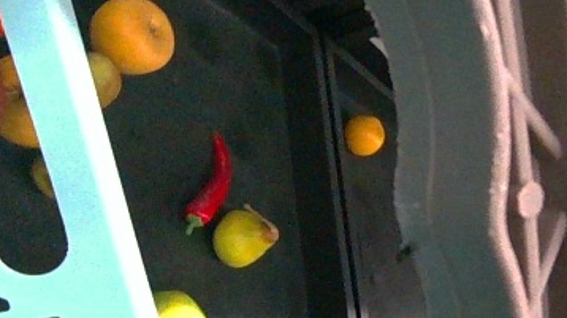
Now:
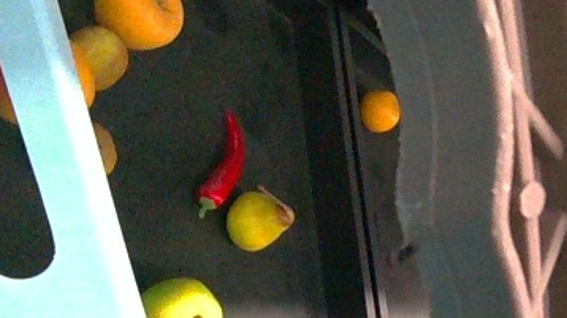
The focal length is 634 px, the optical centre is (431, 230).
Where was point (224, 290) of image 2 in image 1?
[209, 304]
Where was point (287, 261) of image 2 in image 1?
[271, 278]
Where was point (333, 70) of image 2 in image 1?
[318, 96]
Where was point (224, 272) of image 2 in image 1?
[209, 287]
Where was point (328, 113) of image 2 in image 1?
[313, 136]
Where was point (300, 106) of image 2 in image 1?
[286, 130]
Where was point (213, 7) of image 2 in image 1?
[202, 35]
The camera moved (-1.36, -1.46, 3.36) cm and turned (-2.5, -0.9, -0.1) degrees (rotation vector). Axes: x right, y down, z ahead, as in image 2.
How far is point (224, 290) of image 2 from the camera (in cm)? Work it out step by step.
Match in image 1: (209, 304)
Lens distortion: small
Corrected for the turn = (209, 304) rotated by (2.5, 0.9, 0.1) degrees = (221, 275)
Disparity in y = 275 - 290 = -15 px
Pixels from centre = 275 - 230 = 45 px
Depth = (focal length × move down - pixels from centre × move ahead) / disparity = (634 × (-1.46) - 45 × 3.36) / (-15) = (-925.64 - 151.2) / (-15) = -1076.84 / (-15) = 71.8 cm
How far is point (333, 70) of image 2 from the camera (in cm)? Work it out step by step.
Match in image 1: (318, 96)
Lens distortion: small
Corrected for the turn = (318, 96) rotated by (2.5, 0.9, 0.1) degrees = (327, 67)
Disparity in x = 327 - 333 = -6 px, too small to triangulate
Depth ≈ 97.6 cm
